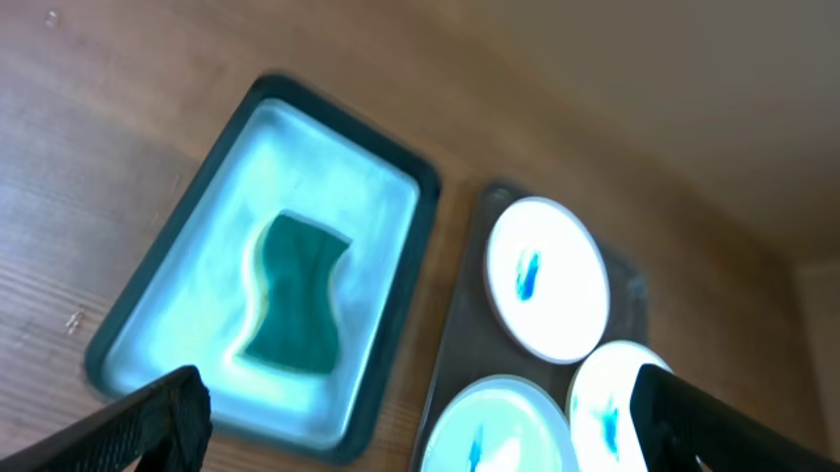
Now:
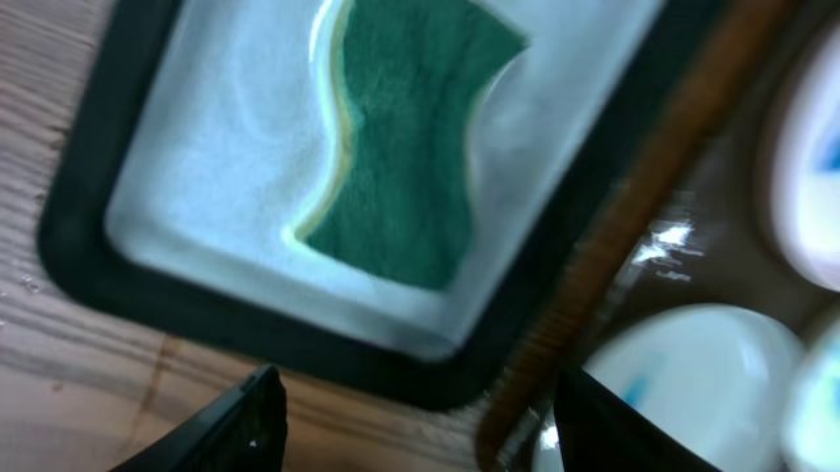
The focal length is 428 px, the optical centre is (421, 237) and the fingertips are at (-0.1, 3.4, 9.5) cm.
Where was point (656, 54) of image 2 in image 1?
[411, 248]
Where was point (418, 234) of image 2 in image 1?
[309, 341]
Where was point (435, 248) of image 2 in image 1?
[320, 348]
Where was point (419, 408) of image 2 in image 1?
out of view
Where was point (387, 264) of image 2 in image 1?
[295, 357]
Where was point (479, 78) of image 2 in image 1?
[330, 261]
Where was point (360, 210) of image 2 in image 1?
[275, 329]
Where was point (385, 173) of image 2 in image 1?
[288, 308]
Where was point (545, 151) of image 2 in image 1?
[372, 300]
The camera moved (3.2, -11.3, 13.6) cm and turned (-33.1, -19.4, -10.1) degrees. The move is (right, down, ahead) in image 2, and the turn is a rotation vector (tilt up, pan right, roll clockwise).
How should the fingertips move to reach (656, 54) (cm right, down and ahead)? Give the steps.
Same point in image 1: (411, 248)
Lens distortion: too large to triangulate
Estimated depth ≈ 18.5 cm
Right of the camera ≈ 10.3 cm
Down from the camera ≈ -8.0 cm
Offset = (right, down, depth) − fingertips = (10.3, -8.0, 18.5) − (-0.1, 3.4, 9.5) = (10.4, -11.4, 9.0) cm
If I closed now, would that point be between the fingertips? no
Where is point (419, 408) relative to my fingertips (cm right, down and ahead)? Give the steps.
Same point in image 1: out of view, so can't triangulate
Estimated depth ≈ 21.3 cm
Right of the camera = (x − centre x) × depth ÷ focal length = (419 − 421) × 21.3 ÷ 428 = -0.1 cm
Down from the camera = (y − centre y) × depth ÷ focal length = (408 − 237) × 21.3 ÷ 428 = 8.5 cm
Offset = (right, down, depth) − fingertips = (-0.1, 8.5, 21.3) − (-0.1, 3.4, 9.5) = (0.0, 5.1, 11.8) cm
If I closed now, would that point be between the fingertips? no
